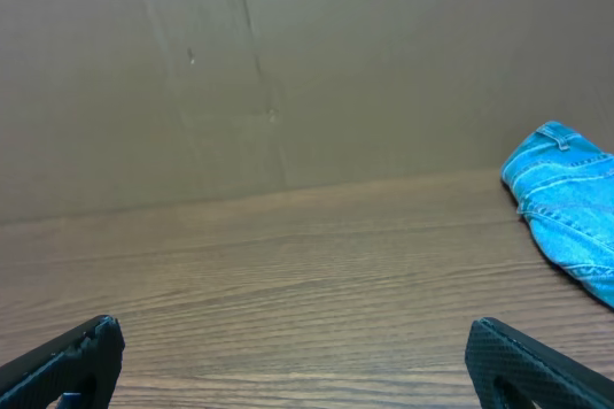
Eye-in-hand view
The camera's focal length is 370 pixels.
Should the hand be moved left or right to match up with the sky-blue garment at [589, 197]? right
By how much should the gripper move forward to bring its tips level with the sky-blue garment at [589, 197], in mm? ~300 mm
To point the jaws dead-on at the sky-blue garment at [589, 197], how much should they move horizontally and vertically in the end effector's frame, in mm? 322 mm right, 93 mm down
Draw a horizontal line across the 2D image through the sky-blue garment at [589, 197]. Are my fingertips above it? no
